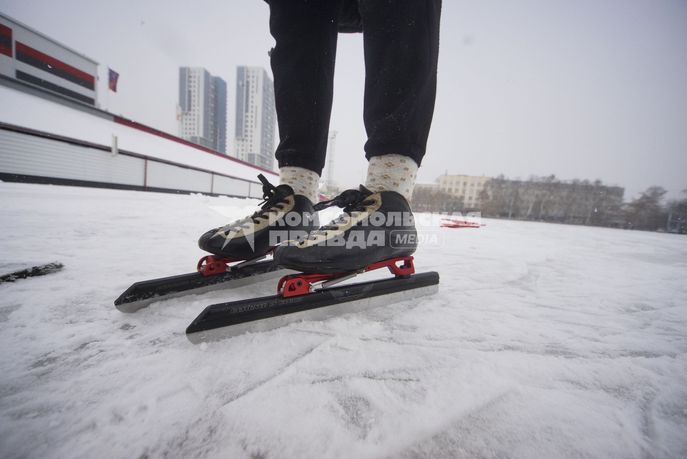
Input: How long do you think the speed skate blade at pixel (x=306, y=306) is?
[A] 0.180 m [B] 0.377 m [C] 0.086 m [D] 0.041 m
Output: [B]
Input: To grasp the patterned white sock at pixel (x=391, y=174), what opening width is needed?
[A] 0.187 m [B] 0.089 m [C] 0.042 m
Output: [B]
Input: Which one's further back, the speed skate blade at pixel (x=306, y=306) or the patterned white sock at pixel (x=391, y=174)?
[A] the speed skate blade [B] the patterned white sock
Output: [B]
